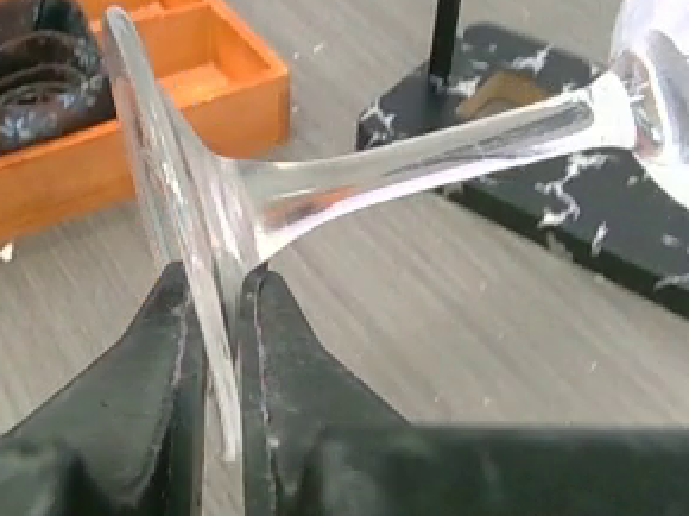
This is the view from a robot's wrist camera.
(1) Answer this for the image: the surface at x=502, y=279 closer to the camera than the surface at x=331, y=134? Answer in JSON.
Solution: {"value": true}
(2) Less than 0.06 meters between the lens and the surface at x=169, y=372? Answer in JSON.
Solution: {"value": false}
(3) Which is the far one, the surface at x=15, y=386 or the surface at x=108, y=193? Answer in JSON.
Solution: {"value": "surface at x=108, y=193"}
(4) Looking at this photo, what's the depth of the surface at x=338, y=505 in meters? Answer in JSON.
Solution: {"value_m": 0.041}
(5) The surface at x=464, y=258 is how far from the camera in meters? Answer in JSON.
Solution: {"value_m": 0.469}
